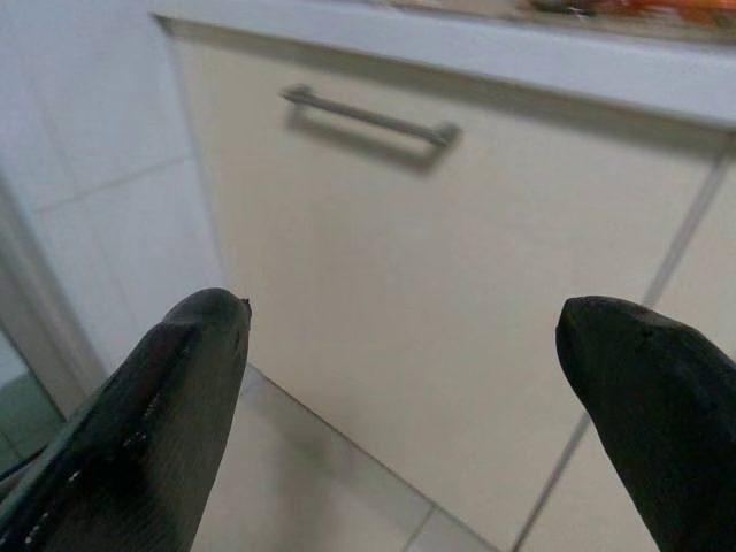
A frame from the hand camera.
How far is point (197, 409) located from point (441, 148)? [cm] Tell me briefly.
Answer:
Around 36.9 cm.
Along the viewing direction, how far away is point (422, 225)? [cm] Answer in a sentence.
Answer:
Point (422, 225) sits about 46.7 cm away.
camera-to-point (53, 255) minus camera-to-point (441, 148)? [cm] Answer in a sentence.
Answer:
The gap is 22.8 cm.
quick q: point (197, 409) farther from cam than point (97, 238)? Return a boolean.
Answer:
False
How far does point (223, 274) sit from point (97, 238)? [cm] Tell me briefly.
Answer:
19.2 cm or so.
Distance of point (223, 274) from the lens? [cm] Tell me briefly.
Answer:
Around 77.7 cm.
